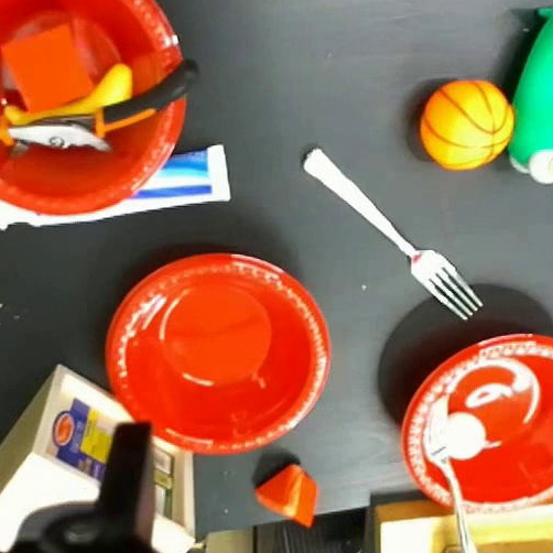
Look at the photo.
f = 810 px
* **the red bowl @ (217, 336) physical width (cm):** 17.6
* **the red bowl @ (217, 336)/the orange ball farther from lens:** red bowl
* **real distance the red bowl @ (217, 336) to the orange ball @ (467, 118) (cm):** 25.9
